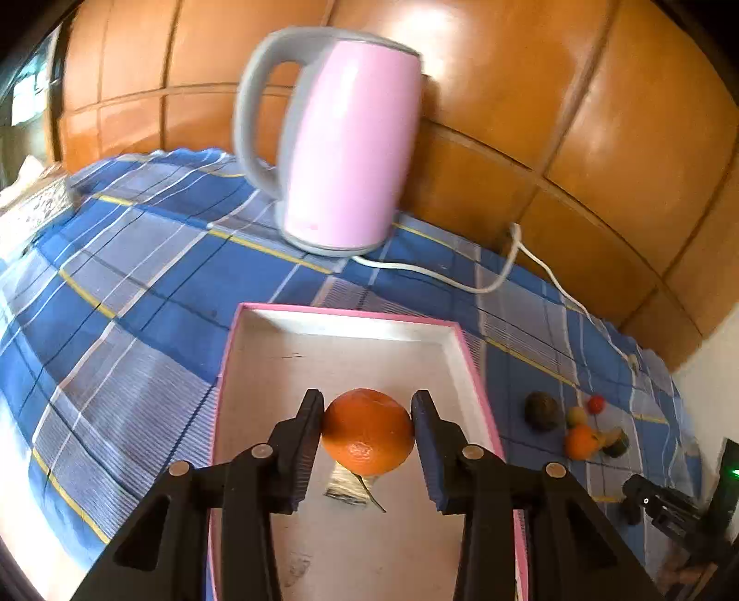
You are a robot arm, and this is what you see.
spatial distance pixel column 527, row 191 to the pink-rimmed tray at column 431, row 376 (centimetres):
34.4
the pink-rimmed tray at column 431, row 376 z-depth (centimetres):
23.2
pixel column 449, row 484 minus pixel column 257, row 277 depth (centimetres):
-19.4
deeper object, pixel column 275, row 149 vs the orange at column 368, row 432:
pixel column 275, row 149
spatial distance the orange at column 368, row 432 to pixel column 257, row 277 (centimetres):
21.0
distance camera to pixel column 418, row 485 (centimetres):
16.8
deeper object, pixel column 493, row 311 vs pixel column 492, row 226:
pixel column 492, row 226
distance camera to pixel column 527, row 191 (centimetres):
36.1
